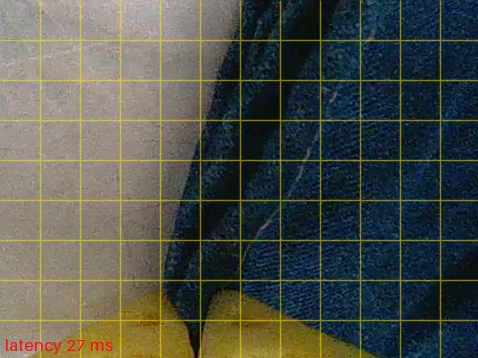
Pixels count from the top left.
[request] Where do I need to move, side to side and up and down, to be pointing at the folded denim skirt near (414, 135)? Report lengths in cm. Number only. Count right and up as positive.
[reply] +3.6, +3.3
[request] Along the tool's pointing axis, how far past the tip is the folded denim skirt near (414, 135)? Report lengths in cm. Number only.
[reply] 0.9
